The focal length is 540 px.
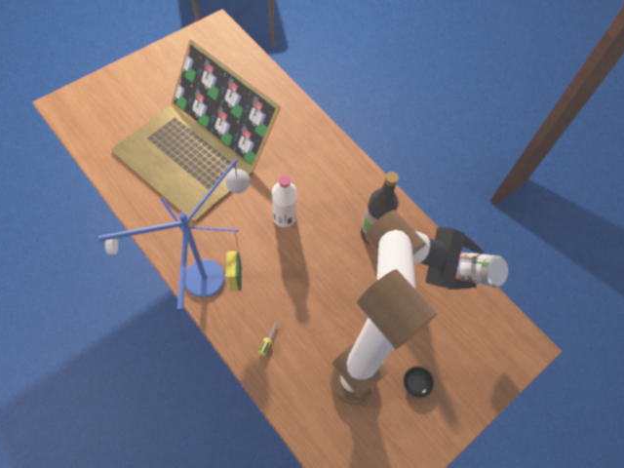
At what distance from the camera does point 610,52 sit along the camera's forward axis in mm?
1744

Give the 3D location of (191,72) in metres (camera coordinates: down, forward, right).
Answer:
(-0.480, 1.612, -0.358)

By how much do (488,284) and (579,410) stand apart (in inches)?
51.95

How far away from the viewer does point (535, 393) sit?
2204 millimetres

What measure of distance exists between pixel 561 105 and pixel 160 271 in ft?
4.986

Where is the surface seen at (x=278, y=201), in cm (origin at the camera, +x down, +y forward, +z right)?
(-8.6, 141.6, -8.8)

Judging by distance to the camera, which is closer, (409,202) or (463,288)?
(463,288)

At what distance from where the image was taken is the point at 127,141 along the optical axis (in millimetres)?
1629

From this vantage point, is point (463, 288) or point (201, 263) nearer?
point (463, 288)

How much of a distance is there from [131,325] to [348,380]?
134.7cm

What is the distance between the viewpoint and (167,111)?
168.6 centimetres

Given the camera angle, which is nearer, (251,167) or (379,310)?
(379,310)

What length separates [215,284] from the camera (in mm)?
1439

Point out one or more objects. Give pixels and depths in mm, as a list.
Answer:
- bottle (284,202): 1414 mm
- ball (237,181): 1265 mm
- laptop (201,134): 1655 mm
- can (483,269): 1235 mm

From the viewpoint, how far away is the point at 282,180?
54.11 inches

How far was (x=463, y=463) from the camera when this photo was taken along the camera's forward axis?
2072 millimetres

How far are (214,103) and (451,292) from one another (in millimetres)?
881

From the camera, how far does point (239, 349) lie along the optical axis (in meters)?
1.378
